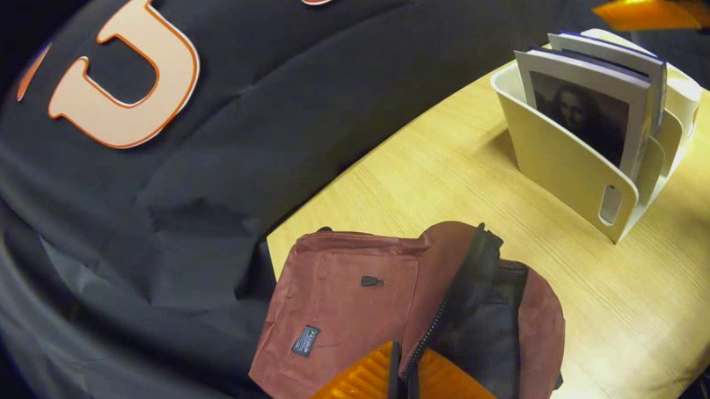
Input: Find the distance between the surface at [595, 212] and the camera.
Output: about 28.6 centimetres
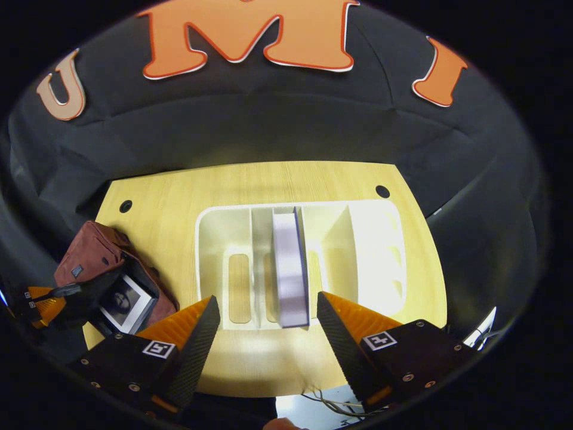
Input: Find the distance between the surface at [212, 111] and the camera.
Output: about 34.7 centimetres
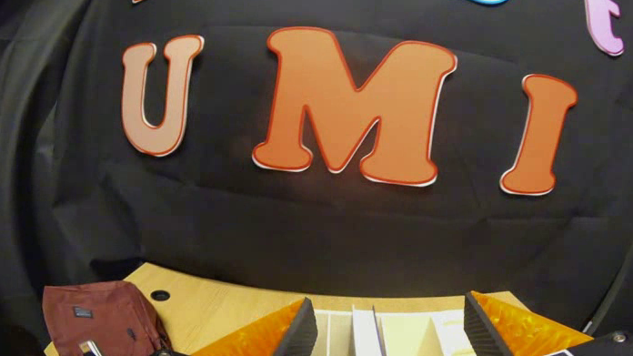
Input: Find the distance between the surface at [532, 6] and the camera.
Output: about 46.2 centimetres
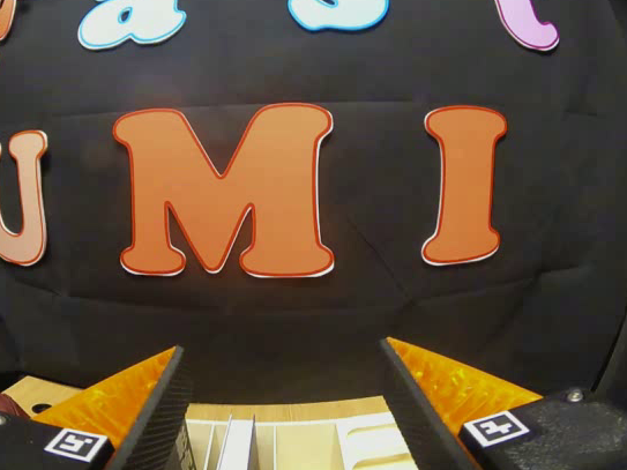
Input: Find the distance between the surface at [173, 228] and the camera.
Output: about 62.7 centimetres
